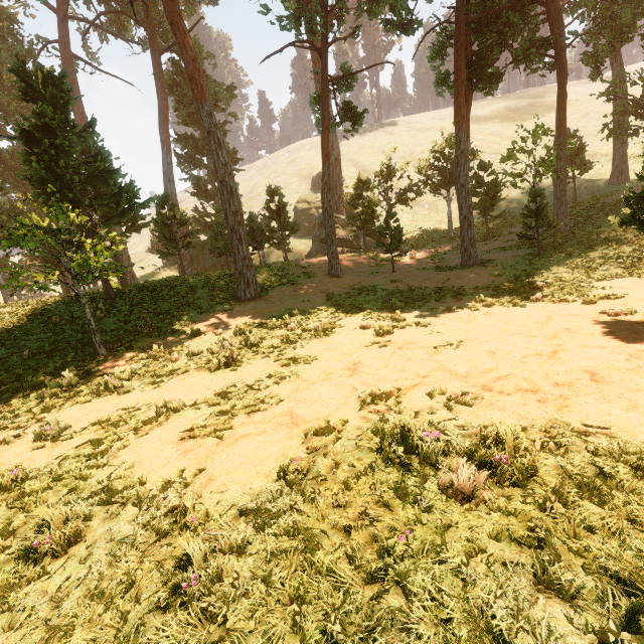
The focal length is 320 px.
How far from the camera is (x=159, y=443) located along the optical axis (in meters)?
5.44

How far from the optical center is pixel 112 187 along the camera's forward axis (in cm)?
1658

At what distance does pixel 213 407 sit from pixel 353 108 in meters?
19.3

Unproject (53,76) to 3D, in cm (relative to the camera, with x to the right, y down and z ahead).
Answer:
(-1274, -1164, 1530)

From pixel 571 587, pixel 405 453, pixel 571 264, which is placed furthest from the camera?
pixel 571 264

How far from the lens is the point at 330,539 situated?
2.88 meters

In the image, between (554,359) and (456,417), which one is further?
(554,359)

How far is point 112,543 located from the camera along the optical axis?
3.40 meters

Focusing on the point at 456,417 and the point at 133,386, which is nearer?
the point at 456,417

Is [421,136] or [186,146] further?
[421,136]

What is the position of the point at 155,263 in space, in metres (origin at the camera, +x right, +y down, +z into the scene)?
(-27.99, -9.89, 54.12)

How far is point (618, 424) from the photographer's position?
12.3 feet

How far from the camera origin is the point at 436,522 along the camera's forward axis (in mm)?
2748

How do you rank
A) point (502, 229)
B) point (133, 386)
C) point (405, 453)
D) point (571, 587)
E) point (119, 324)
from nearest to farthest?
point (571, 587)
point (405, 453)
point (133, 386)
point (119, 324)
point (502, 229)

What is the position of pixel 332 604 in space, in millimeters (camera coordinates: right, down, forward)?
(76, 2042, 2330)

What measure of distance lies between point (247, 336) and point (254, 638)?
10029 mm

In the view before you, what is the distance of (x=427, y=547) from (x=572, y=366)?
4.61 m

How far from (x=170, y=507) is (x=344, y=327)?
317 inches

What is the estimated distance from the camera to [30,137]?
14.0m

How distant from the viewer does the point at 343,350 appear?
881 cm

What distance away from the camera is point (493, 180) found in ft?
81.7

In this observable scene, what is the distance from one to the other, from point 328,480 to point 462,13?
925 inches

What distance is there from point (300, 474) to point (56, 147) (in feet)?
62.5
